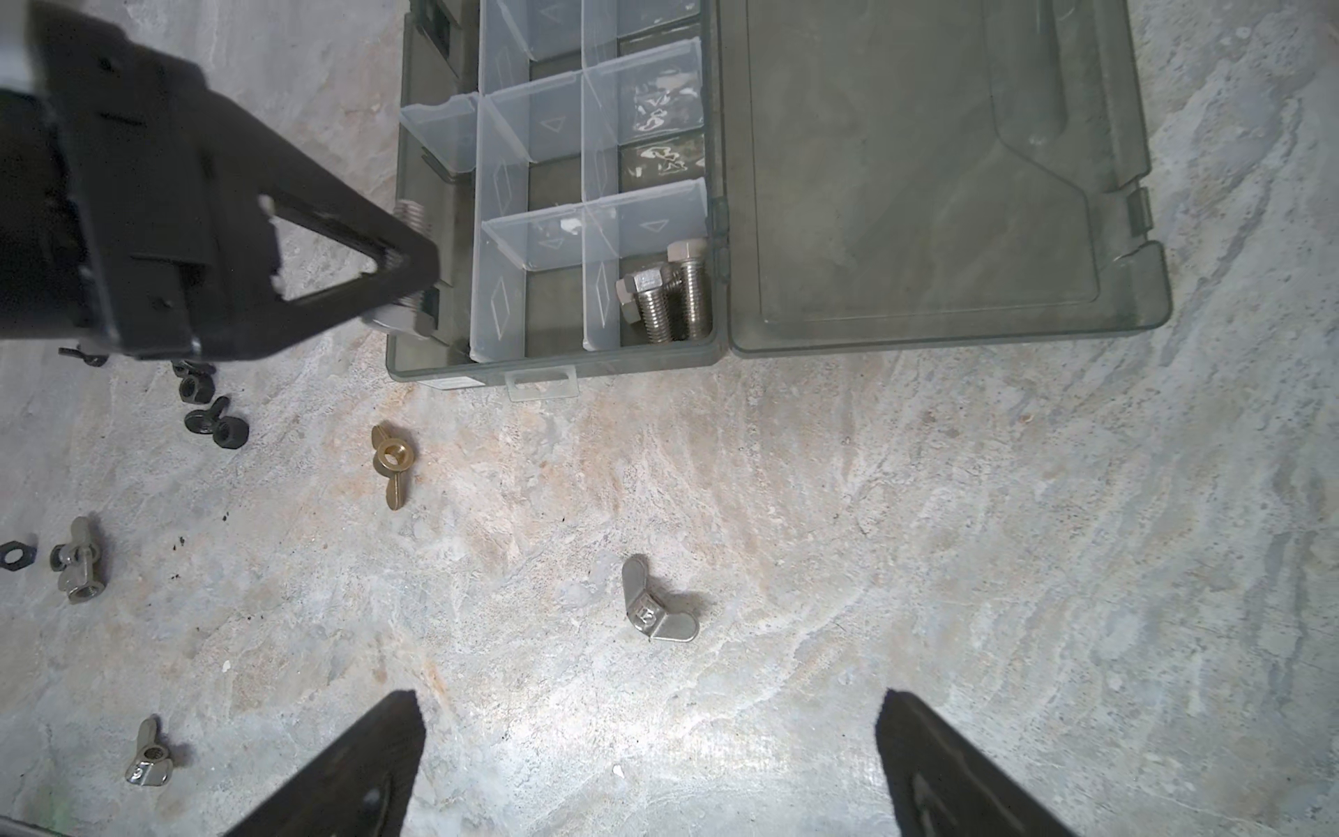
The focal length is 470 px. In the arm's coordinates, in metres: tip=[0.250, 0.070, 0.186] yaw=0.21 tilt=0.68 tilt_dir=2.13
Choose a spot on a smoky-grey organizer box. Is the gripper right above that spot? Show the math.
Smoky-grey organizer box: pixel (899, 158)
Where the gripper would land: (726, 596)
Offset right in the picture ≈ 0.105 m
Offset up in the picture ≈ 0.225 m
Picture right, in the arm's axes = (cos(yaw), sin(yaw)) = (cos(0.21), sin(0.21)) = (0.978, 0.208)
Picture up, in the arm's axes = (-sin(yaw), cos(yaw)) = (-0.208, 0.978)
Move = offset right × picture right + offset up × picture up = 0.105 × (0.978, 0.208) + 0.225 × (-0.208, 0.978) = (0.056, 0.242) m
Target = tip + move = (0.250, 0.070) + (0.056, 0.242) = (0.306, 0.312) m
Distance to move = √(0.056² + 0.242²) = 0.248 m
Lined up (within 0.02 m)? 0.248 ≥ 0.02, so no
